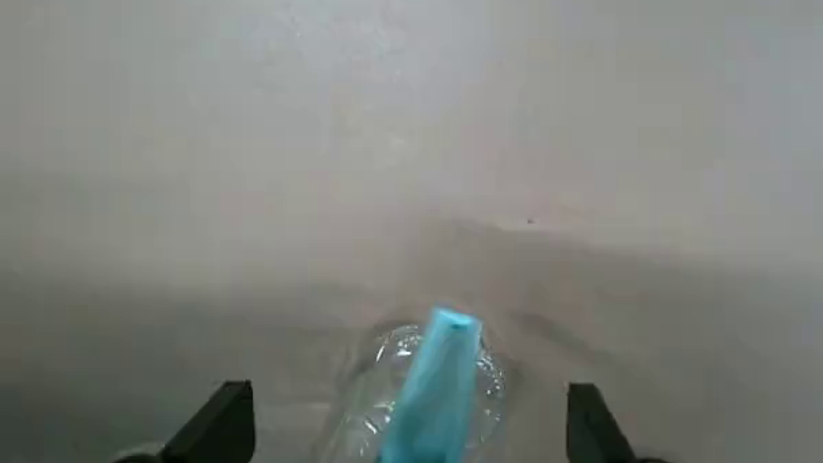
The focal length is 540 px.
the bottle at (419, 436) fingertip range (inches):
3.2
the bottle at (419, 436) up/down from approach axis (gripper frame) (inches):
1.9 down
